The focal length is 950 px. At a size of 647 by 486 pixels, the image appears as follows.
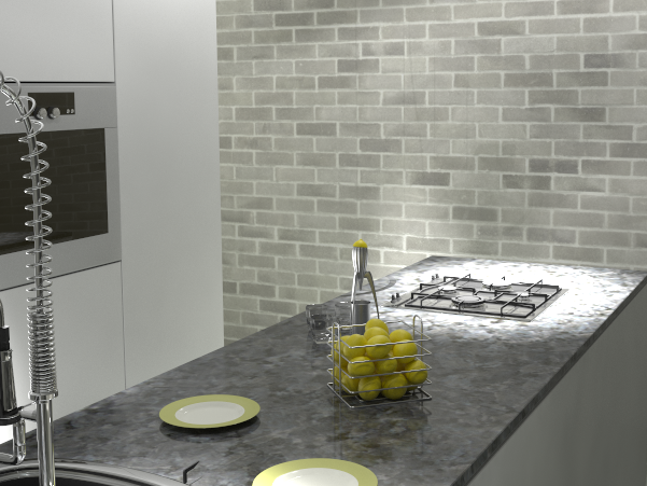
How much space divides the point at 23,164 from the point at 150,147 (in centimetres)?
70

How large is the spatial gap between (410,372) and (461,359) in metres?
0.36

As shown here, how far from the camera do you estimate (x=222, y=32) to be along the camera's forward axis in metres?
5.56

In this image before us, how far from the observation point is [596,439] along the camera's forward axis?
288 centimetres

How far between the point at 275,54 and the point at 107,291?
2154mm

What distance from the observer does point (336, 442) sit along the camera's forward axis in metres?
1.95

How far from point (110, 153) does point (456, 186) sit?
6.61 feet

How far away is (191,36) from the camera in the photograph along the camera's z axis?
411 centimetres

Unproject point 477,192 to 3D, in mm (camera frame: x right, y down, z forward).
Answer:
(806, -265, 4967)

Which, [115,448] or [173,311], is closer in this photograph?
[115,448]

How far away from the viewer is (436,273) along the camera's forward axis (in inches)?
137

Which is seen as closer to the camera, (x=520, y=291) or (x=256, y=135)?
(x=520, y=291)

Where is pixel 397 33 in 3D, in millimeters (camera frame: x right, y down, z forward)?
(397, -1117, 5043)

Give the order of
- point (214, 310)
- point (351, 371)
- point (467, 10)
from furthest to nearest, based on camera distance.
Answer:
point (467, 10) → point (214, 310) → point (351, 371)

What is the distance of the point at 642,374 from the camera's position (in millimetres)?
3575

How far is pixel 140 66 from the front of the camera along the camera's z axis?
12.6 ft

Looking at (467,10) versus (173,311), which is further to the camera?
(467,10)

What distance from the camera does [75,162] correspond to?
3540 millimetres

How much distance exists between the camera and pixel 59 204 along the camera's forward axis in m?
3.48

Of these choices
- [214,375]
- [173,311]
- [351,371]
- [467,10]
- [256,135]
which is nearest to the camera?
[351,371]

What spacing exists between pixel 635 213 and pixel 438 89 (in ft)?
3.91

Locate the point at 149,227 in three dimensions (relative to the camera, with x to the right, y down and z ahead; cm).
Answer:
(-72, -6, 396)

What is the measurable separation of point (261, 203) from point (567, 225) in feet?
5.93
